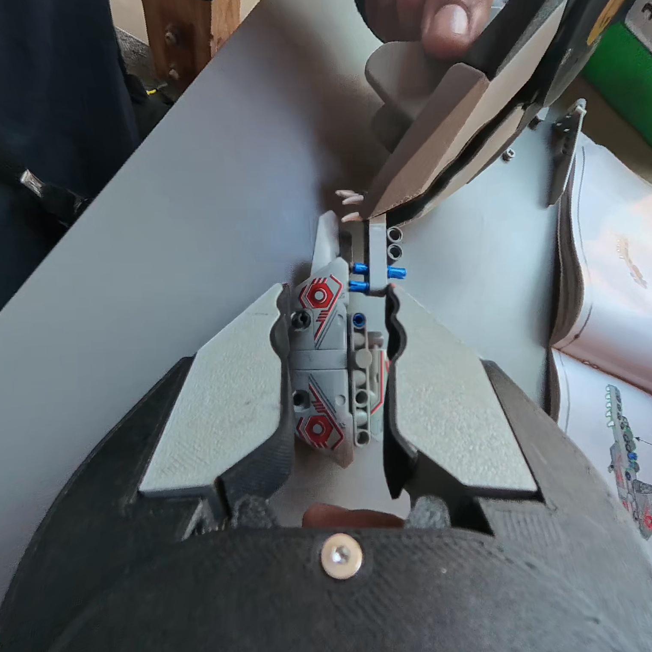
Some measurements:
The spot at pixel (535, 304) lies at roughly 8.1 in from the camera.
Looking through the camera, the spot at pixel (522, 97) is about 6.4 in away.
In camera coordinates, the spot at pixel (258, 21) has a depth of 8.0 in.
The depth of the spot at pixel (613, 370) exceeds that of the spot at pixel (497, 553) by 6.1 in.
Going straight from the spot at pixel (4, 458) to the spot at pixel (497, 553) covers 5.8 in.
Out of the spot at pixel (4, 458) and the spot at pixel (498, 292), the one further from the camera is the spot at pixel (498, 292).
The straight-line distance between the spot at pixel (258, 21) and the spot at pixel (522, 97) is 6.2 in.
